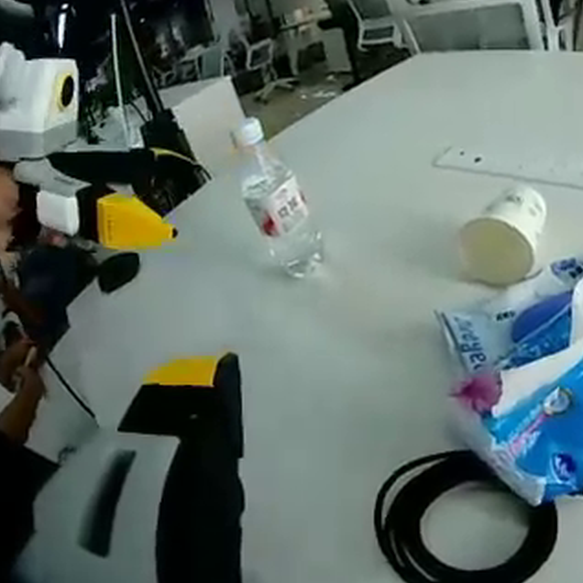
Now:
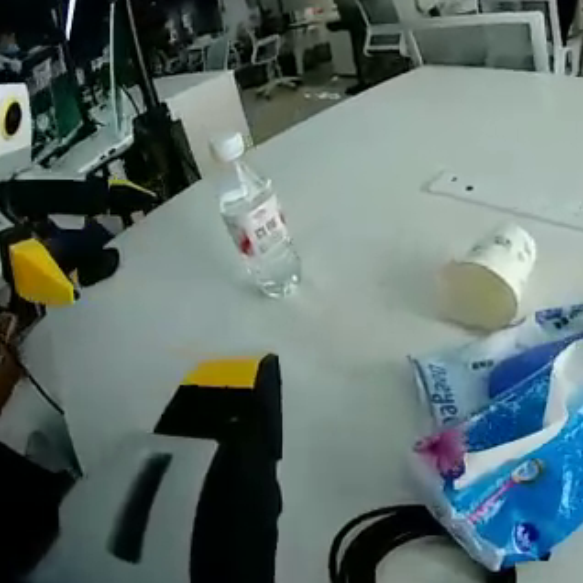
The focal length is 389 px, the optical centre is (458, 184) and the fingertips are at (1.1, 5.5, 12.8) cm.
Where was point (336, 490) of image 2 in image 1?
[375, 442]
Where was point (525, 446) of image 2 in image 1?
[554, 365]
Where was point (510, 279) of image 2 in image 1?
[525, 231]
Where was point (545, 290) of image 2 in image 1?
[558, 244]
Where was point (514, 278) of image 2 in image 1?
[529, 230]
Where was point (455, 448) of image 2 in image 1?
[488, 389]
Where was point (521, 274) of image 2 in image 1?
[535, 227]
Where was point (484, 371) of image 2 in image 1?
[508, 321]
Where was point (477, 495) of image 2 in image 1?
[514, 426]
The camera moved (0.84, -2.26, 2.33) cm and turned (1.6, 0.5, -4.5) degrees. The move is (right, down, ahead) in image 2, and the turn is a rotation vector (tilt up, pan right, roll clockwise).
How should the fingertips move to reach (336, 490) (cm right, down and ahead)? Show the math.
Same point in image 1: (375, 442)
Lens distortion: too large to triangulate
Estimated depth ≈ 20.3 cm
Right of the camera ≈ -8.8 cm
Down from the camera ≈ 21.9 cm
From the fingertips = (right, down, depth) − fingertips = (-8.8, 21.9, 20.3) − (1.1, 5.5, 12.8) = (-9.9, 16.4, 7.5) cm
Between the fingers? no
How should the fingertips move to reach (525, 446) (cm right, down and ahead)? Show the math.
Same point in image 1: (554, 365)
Lens distortion: too large to triangulate
Estimated depth ≈ 15.0 cm
Right of the camera ≈ 3.1 cm
Down from the camera ≈ 12.3 cm
From the fingertips = (right, down, depth) − fingertips = (3.1, 12.3, 15.0) − (1.1, 5.5, 12.8) = (2.0, 6.8, 2.2) cm
Between the fingers? no
